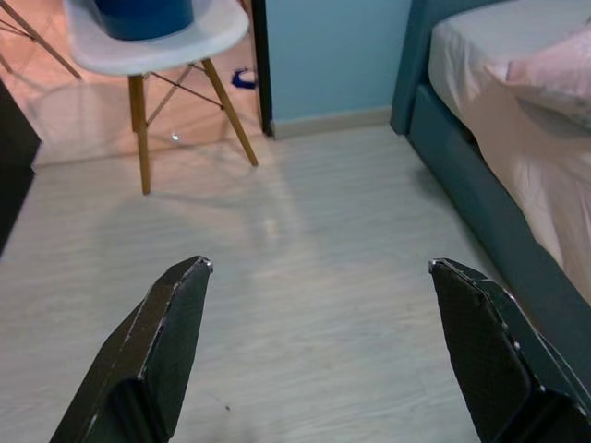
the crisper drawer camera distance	crisper drawer not visible
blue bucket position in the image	(144, 14)
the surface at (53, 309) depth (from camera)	872 millimetres
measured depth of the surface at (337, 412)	755 millimetres
